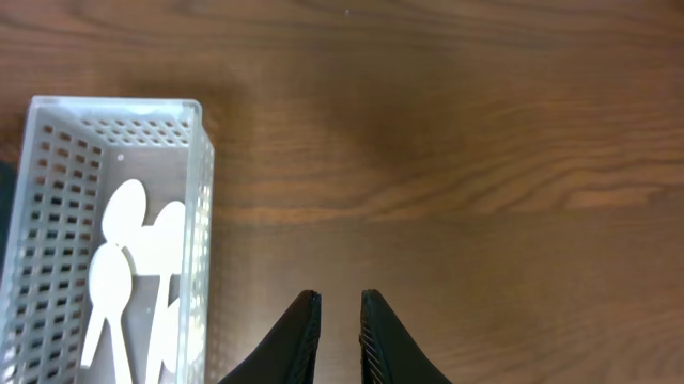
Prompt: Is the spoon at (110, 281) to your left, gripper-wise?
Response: yep

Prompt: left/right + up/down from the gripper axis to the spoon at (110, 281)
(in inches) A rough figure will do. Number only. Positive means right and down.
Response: [-8, 5]

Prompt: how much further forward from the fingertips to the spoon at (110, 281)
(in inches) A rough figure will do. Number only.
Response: 7

